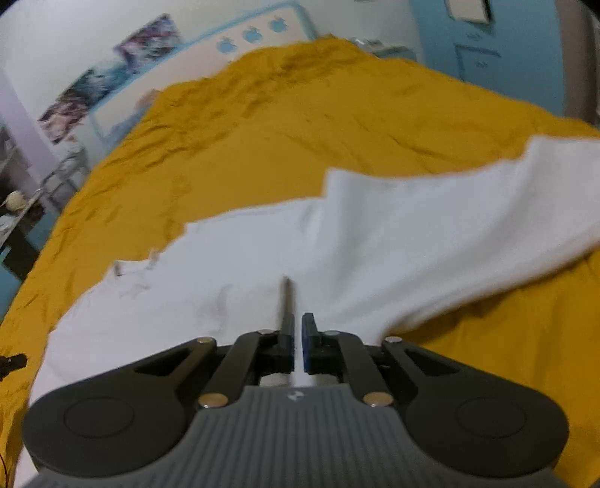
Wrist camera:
**What distance is the garment near x=337, y=255 from the camera at?**
About 237 mm.

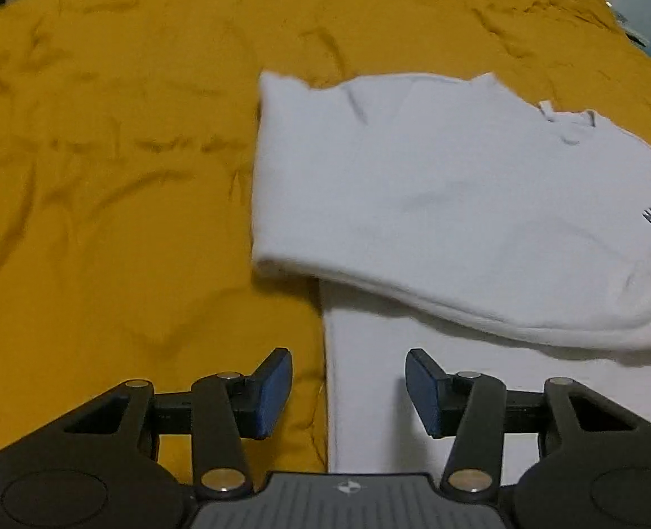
**What distance is the point at x=426, y=280 from the camera at?**
About 207 mm.

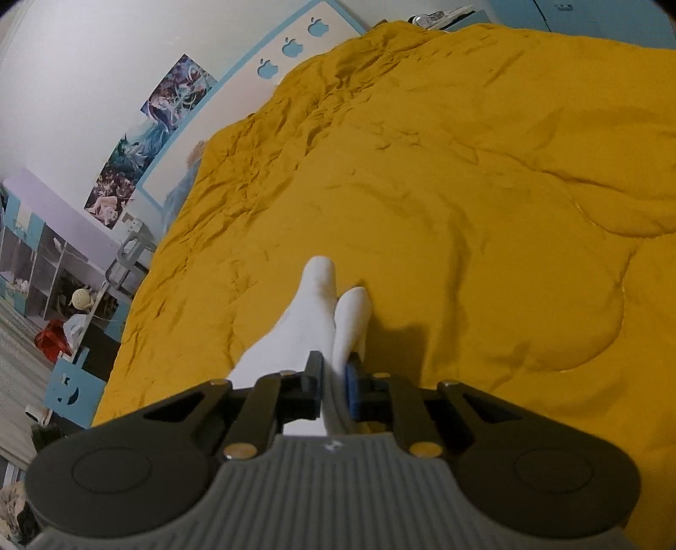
**What distance is the point at x=285, y=481 from the camera at?**
About 49 mm.

